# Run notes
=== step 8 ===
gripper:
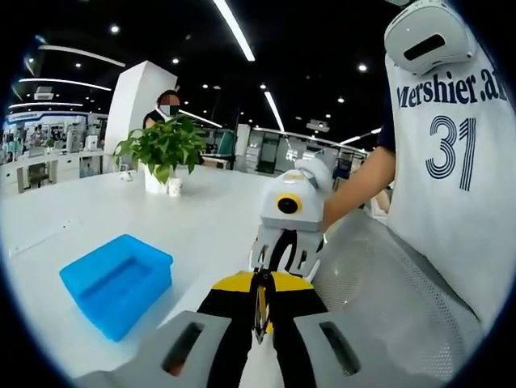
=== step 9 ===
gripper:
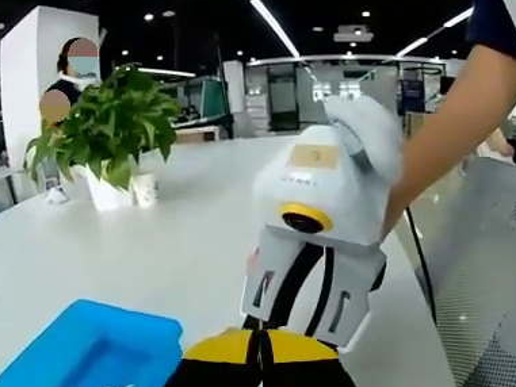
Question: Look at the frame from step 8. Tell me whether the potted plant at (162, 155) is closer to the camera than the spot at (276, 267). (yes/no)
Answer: no

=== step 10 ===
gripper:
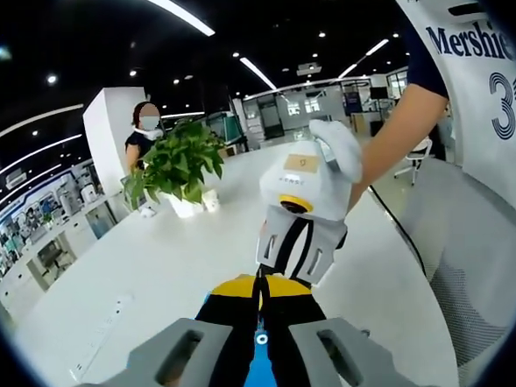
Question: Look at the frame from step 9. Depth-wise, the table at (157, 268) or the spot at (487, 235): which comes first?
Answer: the spot at (487, 235)

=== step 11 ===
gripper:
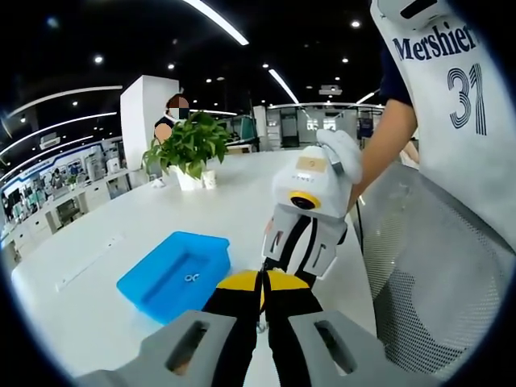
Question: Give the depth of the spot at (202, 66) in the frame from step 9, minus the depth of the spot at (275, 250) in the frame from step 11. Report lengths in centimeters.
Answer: 156.7cm

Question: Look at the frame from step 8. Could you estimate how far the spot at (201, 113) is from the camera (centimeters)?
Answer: 452.4cm

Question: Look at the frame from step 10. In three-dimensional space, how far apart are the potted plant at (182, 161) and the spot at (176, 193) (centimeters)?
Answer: 10.3cm

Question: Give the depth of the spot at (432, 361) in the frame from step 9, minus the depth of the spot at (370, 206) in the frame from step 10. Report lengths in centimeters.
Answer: -23.7cm

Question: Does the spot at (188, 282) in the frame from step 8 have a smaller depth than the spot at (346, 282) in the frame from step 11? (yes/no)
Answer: no

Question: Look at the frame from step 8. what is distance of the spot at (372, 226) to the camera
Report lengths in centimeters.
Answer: 25.5cm

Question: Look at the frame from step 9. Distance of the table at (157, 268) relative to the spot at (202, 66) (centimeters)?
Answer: 167.9cm

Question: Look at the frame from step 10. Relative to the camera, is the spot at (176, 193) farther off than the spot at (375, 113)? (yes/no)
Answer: no

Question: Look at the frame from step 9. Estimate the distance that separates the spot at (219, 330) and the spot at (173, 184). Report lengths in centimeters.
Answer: 64.5cm

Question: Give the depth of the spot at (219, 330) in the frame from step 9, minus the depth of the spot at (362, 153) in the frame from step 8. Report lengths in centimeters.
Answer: -495.5cm

